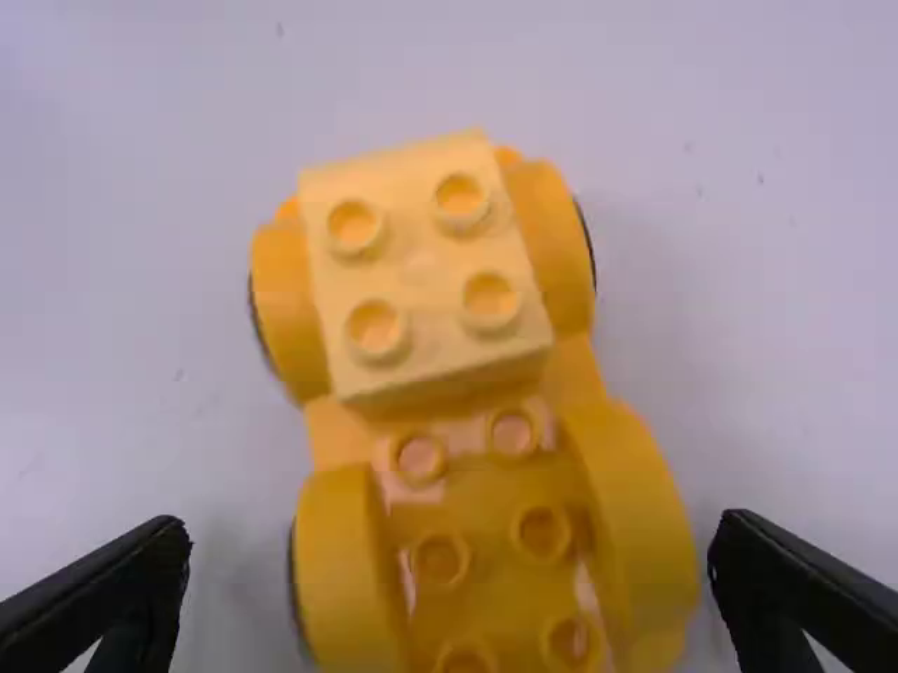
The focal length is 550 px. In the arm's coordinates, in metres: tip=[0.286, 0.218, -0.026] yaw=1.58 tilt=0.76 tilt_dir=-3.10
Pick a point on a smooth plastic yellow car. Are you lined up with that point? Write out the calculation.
Smooth plastic yellow car: at (505, 484)
Spot straight below the gripper: (454, 544)
Error right in the picture: about 0.008 m
Error up in the picture: about 0.010 m
Picture right, in the arm's axes = (cos(yaw), sin(yaw)) = (cos(1.58), sin(1.58)) = (-0.009, 1.000)
Picture up, in the arm's axes = (-sin(yaw), cos(yaw)) = (-1.000, -0.009)
Move = error right * picture right + error up * picture up = 0.008 * (-0.009, 1.000) + 0.010 * (-1.000, -0.009) = (-0.010, 0.008) m
New position = tip + move = (0.286, 0.218) + (-0.010, 0.008) = (0.276, 0.226) m
Distance to move = sqrt((-0.010)^2 + 0.008^2) = 0.013 m
Lined up (within 0.02 m)? 0.013 < 0.02, so yes
